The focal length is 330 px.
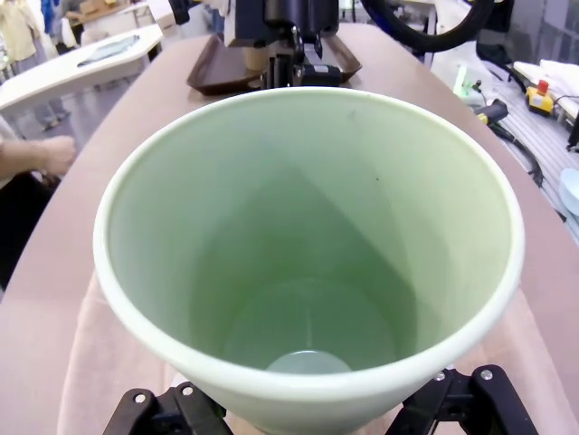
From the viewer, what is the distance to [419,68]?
55.8 centimetres

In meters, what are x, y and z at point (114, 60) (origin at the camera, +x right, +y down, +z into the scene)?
(-0.563, -0.524, 0.869)

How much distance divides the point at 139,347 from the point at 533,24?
4063 millimetres

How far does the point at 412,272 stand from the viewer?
11.6cm

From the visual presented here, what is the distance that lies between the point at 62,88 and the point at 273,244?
117.7 cm

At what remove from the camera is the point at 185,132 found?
3.84 inches

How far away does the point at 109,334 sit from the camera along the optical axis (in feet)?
0.661

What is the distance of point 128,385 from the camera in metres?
0.181

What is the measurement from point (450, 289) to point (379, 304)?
4.7 cm

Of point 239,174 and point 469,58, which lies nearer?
point 239,174

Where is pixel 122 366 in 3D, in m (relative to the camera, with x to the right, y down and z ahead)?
(-0.113, 0.098, 0.189)

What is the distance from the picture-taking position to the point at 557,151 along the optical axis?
602 millimetres

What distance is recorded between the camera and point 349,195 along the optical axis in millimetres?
124

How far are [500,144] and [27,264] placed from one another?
58.8 centimetres

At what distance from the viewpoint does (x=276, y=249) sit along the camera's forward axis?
0.455 feet

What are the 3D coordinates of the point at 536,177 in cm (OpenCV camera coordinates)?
(49.7, -9.1, 52.2)

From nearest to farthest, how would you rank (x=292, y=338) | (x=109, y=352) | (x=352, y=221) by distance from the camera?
(x=352, y=221) < (x=292, y=338) < (x=109, y=352)

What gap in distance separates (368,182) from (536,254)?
0.793 ft

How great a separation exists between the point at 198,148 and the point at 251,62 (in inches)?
19.68

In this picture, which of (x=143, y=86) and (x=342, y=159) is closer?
(x=342, y=159)

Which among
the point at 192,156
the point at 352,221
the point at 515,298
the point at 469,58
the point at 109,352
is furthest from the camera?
the point at 469,58

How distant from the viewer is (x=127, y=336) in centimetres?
20.5

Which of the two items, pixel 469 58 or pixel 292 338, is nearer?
pixel 292 338
